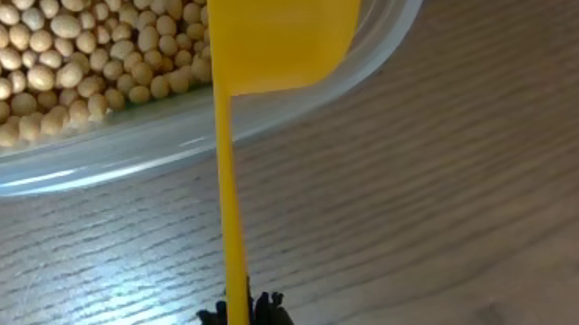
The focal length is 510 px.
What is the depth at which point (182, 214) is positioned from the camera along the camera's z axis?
0.207 metres

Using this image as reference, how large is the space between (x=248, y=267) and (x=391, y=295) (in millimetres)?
67

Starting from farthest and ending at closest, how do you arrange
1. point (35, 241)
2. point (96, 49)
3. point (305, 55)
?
point (35, 241) > point (96, 49) > point (305, 55)

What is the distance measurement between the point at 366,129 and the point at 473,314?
103 millimetres

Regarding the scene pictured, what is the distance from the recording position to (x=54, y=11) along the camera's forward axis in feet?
0.471

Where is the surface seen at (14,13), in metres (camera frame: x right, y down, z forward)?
(-0.078, -0.042, 0.137)

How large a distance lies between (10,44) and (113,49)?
2.9 centimetres

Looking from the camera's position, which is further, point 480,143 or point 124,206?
point 480,143

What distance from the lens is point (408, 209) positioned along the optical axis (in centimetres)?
22.7

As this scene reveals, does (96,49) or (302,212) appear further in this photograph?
(302,212)

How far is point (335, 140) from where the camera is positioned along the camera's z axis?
0.703ft

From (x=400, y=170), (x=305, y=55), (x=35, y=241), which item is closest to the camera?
(x=305, y=55)

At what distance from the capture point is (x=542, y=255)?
0.805ft

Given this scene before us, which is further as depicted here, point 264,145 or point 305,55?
point 264,145

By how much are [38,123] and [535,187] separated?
207 millimetres

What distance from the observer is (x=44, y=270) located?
0.653ft

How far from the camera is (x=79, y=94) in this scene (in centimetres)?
14.8

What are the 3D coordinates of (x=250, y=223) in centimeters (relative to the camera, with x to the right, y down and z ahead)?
(-1.7, 2.6, 21.3)

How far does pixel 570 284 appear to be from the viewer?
0.826ft

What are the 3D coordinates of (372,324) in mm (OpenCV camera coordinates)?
(37, 73, 234)

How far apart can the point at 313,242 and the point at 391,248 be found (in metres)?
0.036

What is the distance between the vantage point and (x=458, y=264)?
23.8 centimetres

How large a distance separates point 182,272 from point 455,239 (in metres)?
0.121
